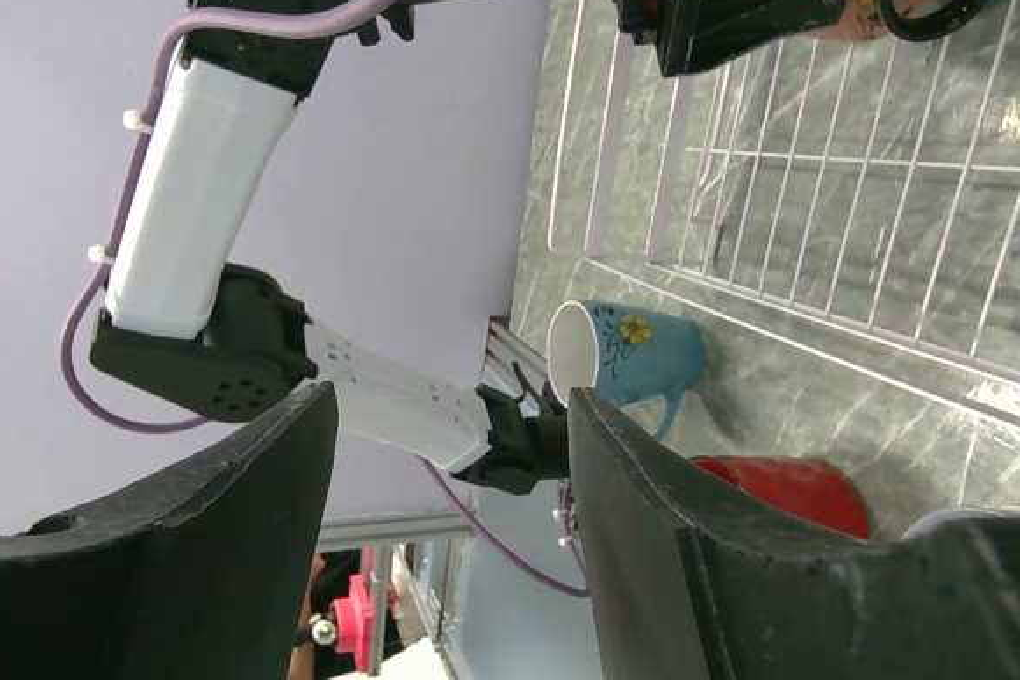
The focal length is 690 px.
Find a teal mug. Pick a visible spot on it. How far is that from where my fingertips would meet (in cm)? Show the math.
Where the fingertips would meet: pixel (448, 396), depth ≈ 14.9 cm
Teal mug: pixel (638, 354), depth ≈ 50.1 cm
Forward = object depth - fingertip depth = 50.1 - 14.9 = 35.2 cm
Right of the fingertips ≈ 12.5 cm
Down from the fingertips ≈ 1.3 cm
Straight-line distance = √(forward² + right² + down²) = √(35.2² + 12.5² + 1.3²) = 37.4 cm
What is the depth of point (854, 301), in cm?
41.2
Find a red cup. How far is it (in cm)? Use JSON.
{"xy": [808, 489], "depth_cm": 39.2}
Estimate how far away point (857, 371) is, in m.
0.408
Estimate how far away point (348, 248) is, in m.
0.859
